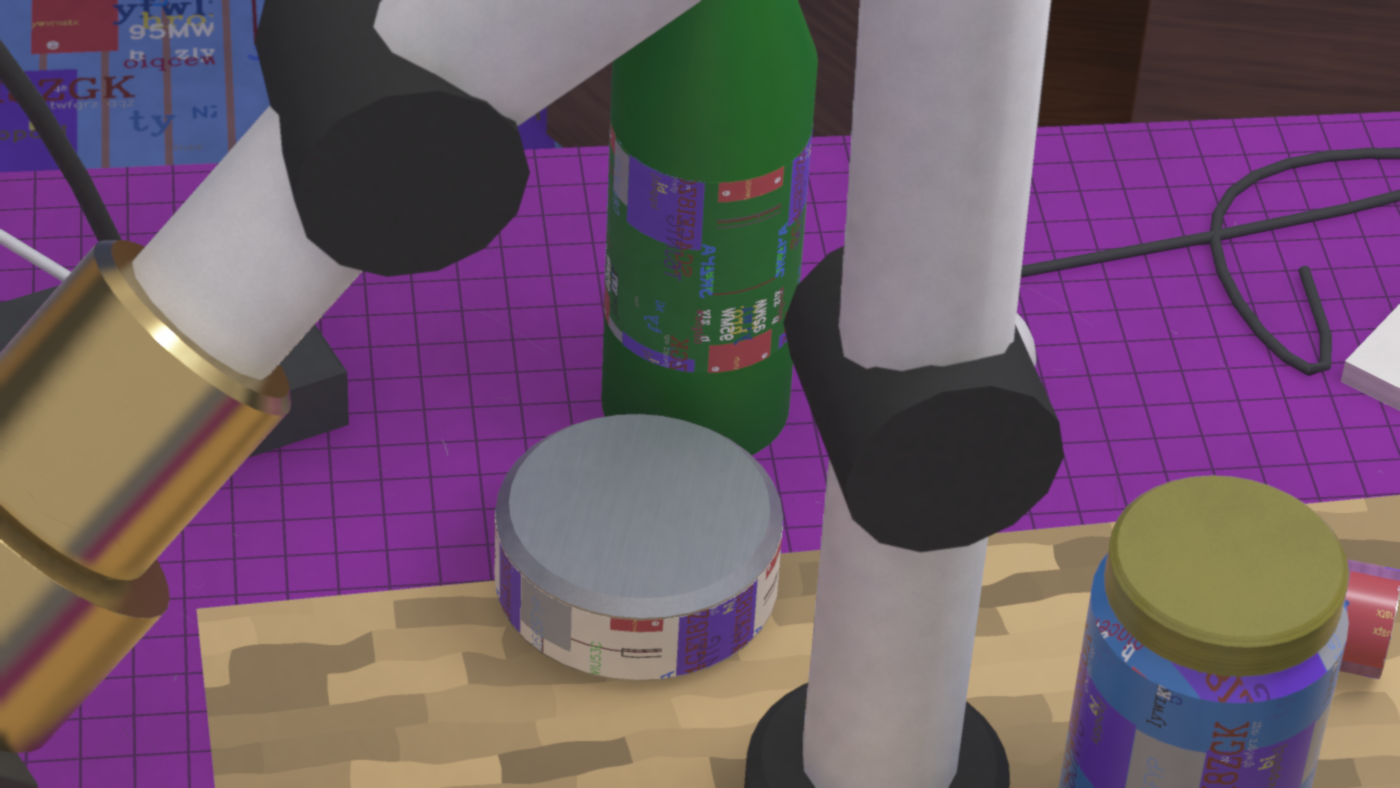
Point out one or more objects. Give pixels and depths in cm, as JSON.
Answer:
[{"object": "can", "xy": [637, 547], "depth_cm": 107.7}]

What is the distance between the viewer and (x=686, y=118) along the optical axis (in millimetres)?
1060

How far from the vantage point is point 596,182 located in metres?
1.25

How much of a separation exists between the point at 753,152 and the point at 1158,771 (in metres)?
0.22

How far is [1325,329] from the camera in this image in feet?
3.96

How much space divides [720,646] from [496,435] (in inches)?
4.77

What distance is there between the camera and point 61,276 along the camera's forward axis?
1.14 m

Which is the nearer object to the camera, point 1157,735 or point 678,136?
point 1157,735

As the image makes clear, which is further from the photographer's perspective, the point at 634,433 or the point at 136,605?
the point at 634,433

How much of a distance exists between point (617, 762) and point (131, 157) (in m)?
1.60

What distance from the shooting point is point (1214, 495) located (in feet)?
3.21

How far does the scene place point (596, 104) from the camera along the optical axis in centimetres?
255.7

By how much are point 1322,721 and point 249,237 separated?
12.48 inches

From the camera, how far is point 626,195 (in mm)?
1095

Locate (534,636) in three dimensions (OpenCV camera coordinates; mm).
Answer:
(-49, 71, 1085)

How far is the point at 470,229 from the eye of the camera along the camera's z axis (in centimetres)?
87.7

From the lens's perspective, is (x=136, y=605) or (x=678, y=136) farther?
(x=678, y=136)

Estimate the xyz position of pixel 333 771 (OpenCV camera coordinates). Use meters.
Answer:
(-0.104, 0.108, 1.055)
